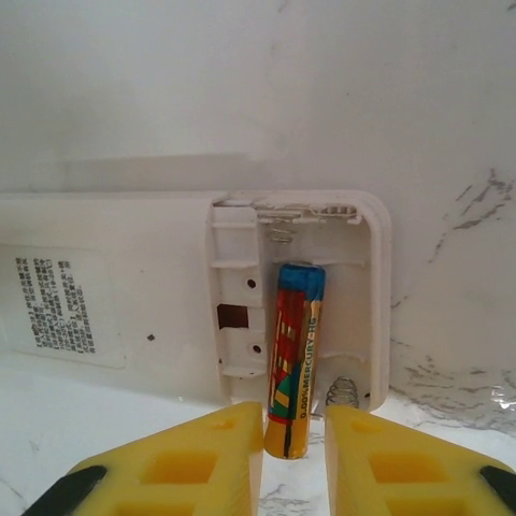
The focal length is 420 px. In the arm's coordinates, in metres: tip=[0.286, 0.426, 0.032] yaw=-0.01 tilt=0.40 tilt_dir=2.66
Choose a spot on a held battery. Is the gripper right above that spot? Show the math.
Held battery: pixel (294, 343)
Spot straight below the gripper: (297, 420)
Offset right in the image ≈ -0.002 m
Offset up in the image ≈ 0.017 m
Image right, in the arm's axes = (cos(yaw), sin(yaw)) = (cos(-0.01), sin(-0.01)) = (1.000, -0.010)
Image up, in the arm's axes = (-sin(yaw), cos(yaw)) = (0.010, 1.000)
Move = offset right * image right + offset up * image up = -0.002 * (1.000, -0.010) + 0.017 * (0.010, 1.000) = (-0.002, 0.017) m
Goal = tip + move = (0.286, 0.426) + (-0.002, 0.017) = (0.284, 0.443) m
Distance to move = sqrt((-0.002)^2 + 0.017^2) = 0.017 m
Lined up (within 0.02 m)? 0.017 < 0.02, so yes
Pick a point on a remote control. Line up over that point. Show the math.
Remote control: pixel (142, 269)
Spot straight below the gripper: (297, 420)
Offset right in the image ≈ -0.036 m
Offset up in the image ≈ 0.033 m
Image right, in the arm's axes = (cos(yaw), sin(yaw)) = (cos(-0.01), sin(-0.01)) = (1.000, -0.010)
Image up, in the arm's axes = (-sin(yaw), cos(yaw)) = (0.010, 1.000)
Move = offset right * image right + offset up * image up = -0.036 * (1.000, -0.010) + 0.033 * (0.010, 1.000) = (-0.036, 0.033) m
Goal = tip + move = (0.286, 0.426) + (-0.036, 0.033) = (0.250, 0.459) m
Distance to move = sqrt((-0.036)^2 + 0.033^2) = 0.049 m
Lined up to begin with (within 0.02 m)? 0.049 >= 0.02, so no
